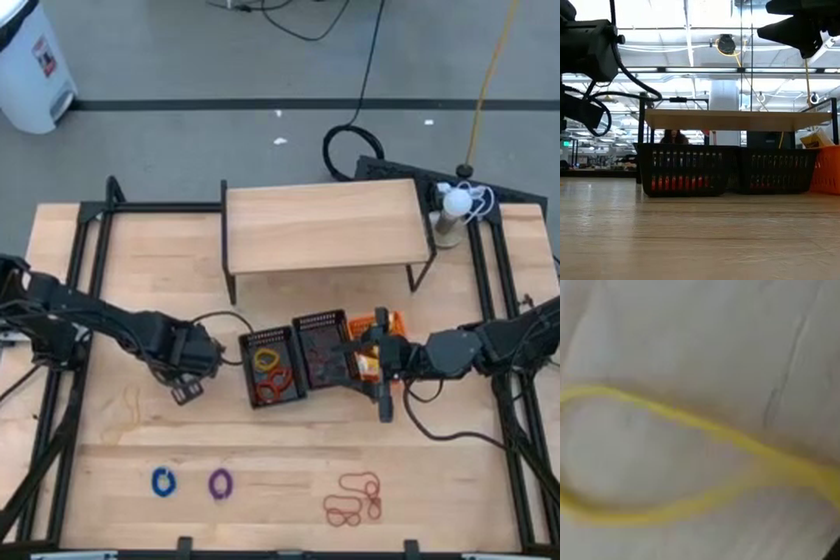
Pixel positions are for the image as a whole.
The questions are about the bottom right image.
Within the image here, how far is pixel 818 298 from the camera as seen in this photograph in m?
0.10

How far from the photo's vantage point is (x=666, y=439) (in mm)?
113

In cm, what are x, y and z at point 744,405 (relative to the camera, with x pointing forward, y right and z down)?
(10.6, 0.8, -0.3)

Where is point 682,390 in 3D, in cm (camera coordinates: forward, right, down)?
(11.0, -0.3, -0.5)

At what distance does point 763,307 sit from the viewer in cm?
10.0

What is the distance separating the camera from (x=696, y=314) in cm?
10.5

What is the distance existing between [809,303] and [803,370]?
0.038 ft

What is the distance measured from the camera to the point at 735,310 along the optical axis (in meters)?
0.10

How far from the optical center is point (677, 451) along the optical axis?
0.371 ft

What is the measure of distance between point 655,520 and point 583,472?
0.056ft

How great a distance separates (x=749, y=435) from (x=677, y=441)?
0.047ft

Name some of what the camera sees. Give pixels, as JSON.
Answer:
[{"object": "yellow rubber band", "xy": [650, 464]}]

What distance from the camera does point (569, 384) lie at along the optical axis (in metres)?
0.12

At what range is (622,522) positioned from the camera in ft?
0.40
